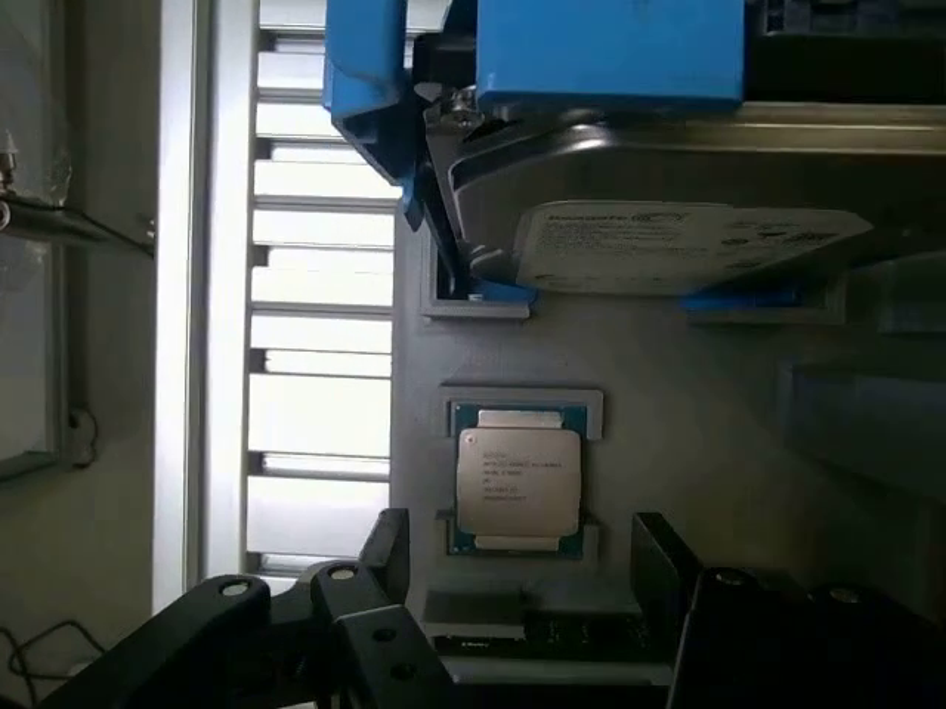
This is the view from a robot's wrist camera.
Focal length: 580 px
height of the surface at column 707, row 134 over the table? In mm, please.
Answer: 149 millimetres
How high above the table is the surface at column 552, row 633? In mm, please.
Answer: 16 millimetres
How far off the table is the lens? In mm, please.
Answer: 216 millimetres
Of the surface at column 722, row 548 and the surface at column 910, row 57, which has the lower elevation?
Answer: The surface at column 722, row 548
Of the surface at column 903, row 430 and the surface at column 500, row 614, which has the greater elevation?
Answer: The surface at column 903, row 430
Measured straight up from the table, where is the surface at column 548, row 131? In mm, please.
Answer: 147 millimetres
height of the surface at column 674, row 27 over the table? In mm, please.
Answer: 158 millimetres
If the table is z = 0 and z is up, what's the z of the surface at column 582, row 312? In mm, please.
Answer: 0 millimetres
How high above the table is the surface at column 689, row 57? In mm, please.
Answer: 158 millimetres
